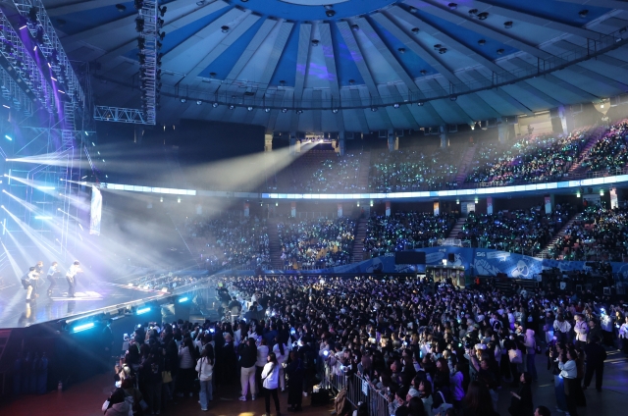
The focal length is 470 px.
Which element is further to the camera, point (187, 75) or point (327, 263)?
point (327, 263)

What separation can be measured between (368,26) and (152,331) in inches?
735

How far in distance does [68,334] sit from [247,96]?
982 inches

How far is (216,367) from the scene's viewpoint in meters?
11.3

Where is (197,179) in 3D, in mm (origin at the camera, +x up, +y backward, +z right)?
(2533, -40719, -10173)

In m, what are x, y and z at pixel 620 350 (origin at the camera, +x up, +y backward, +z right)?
(-4.53, -14.76, 9.72)

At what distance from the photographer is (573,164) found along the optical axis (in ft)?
107

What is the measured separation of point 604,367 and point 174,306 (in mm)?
15935

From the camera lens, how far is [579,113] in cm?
3484

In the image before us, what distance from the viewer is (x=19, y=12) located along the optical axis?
12781 mm

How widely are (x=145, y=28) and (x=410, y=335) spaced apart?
1392cm

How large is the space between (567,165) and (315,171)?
867 inches

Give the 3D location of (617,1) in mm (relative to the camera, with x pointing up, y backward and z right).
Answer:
(8141, -18344, 11970)

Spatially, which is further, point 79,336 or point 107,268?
point 107,268

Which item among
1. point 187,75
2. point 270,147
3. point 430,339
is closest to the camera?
point 430,339

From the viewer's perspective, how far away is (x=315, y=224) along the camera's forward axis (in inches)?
1695

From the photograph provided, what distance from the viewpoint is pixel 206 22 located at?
23.5 m

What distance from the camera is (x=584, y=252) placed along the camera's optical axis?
26.0m

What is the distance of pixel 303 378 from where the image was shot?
35.6ft

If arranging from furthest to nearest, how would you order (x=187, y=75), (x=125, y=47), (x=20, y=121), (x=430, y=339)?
(x=187, y=75)
(x=125, y=47)
(x=20, y=121)
(x=430, y=339)

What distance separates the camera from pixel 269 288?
24.0 meters

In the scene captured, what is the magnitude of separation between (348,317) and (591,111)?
98.3 ft

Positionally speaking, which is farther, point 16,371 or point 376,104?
point 376,104
